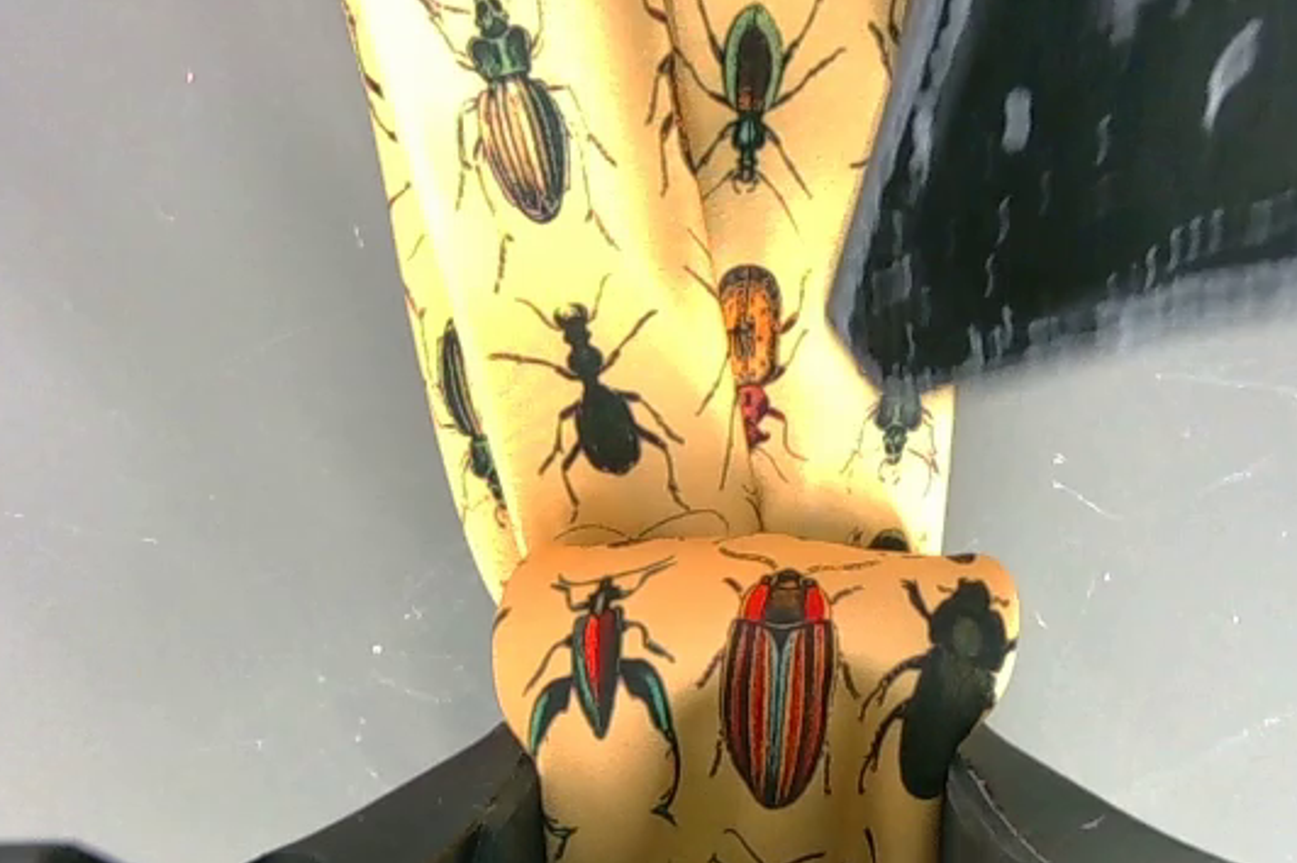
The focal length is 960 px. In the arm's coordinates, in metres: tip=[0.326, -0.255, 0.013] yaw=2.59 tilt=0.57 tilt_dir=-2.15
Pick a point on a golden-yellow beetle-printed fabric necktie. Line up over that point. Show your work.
Golden-yellow beetle-printed fabric necktie: pixel (744, 659)
Spot straight below the gripper: (745, 685)
Gap right in the picture: about 0.000 m
Gap up in the picture: about 0.023 m
Picture right, in the arm's axes = (cos(yaw), sin(yaw)) = (cos(2.59), sin(2.59)) = (-0.852, 0.524)
Picture up, in the arm's axes = (-sin(yaw), cos(yaw)) = (-0.524, -0.852)
Move = gap right * picture right + gap up * picture up = 0.000 * (-0.852, 0.524) + 0.023 * (-0.524, -0.852) = (-0.012, -0.020) m
New position = tip + move = (0.326, -0.255) + (-0.012, -0.020) = (0.314, -0.275) m
Distance to move = sqrt((-0.012)^2 + (-0.020)^2) = 0.023 m
Lined up before the move (within 0.02 m)? 0.023 >= 0.02, so no
